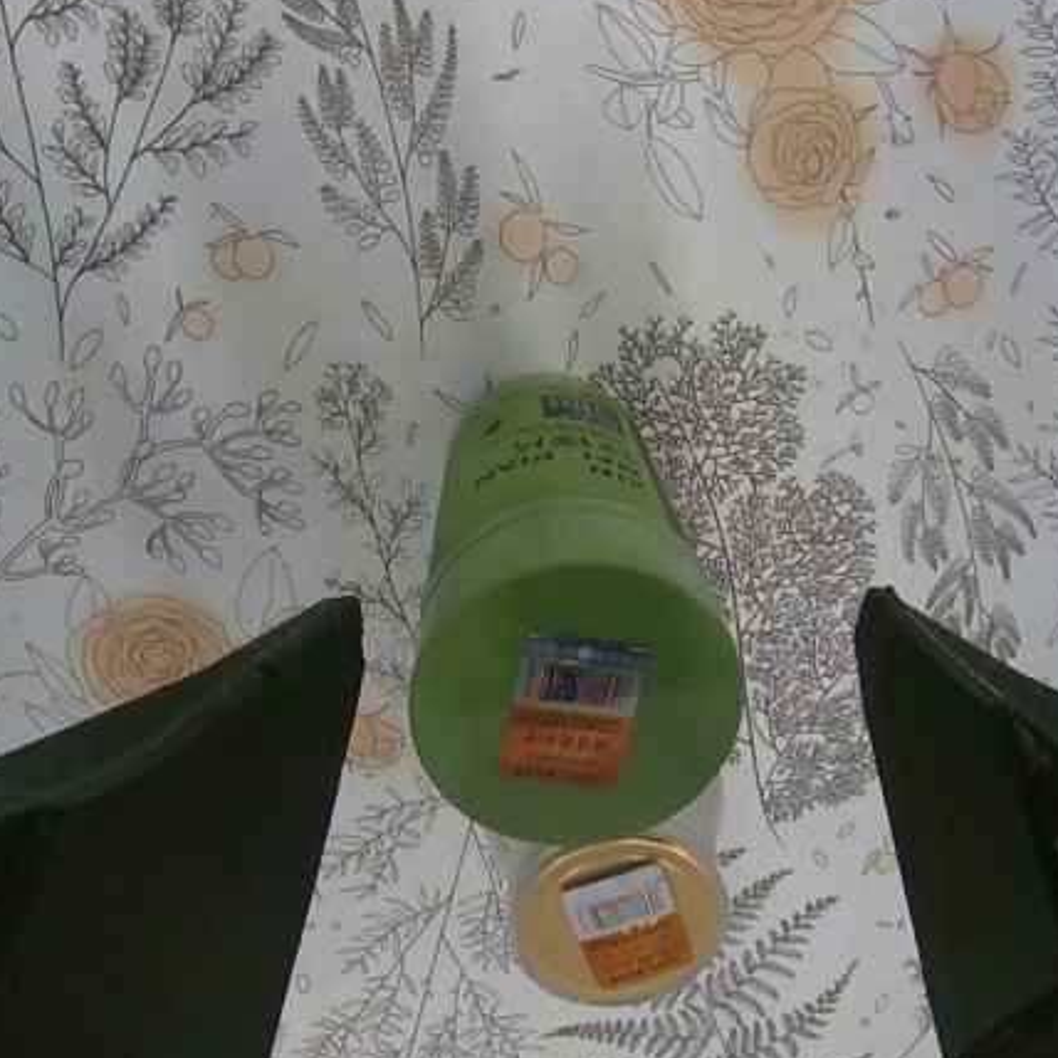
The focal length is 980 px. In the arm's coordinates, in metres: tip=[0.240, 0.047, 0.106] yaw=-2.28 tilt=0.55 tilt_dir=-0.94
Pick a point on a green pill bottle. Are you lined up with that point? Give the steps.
Green pill bottle: pixel (577, 695)
Spot straight below the gripper: (609, 615)
Gap right in the image ≈ -0.006 m
Gap up in the image ≈ -0.007 m
Image right, in the arm's axes = (cos(yaw), sin(yaw)) = (cos(-2.28), sin(-2.28)) = (-0.651, -0.759)
Image up, in the arm's axes = (-sin(yaw), cos(yaw)) = (0.759, -0.651)
Move = gap right × image right + gap up × image up = -0.006 × (-0.651, -0.759) + (-0.007) × (0.759, -0.651) = (-0.001, 0.009) m
Goal = tip + move = (0.240, 0.047) + (-0.001, 0.009) = (0.239, 0.056) m
Distance to move = √((-0.001)² + 0.009²) = 0.009 m
Lined up (within 0.02 m)? 0.009 < 0.02, so yes
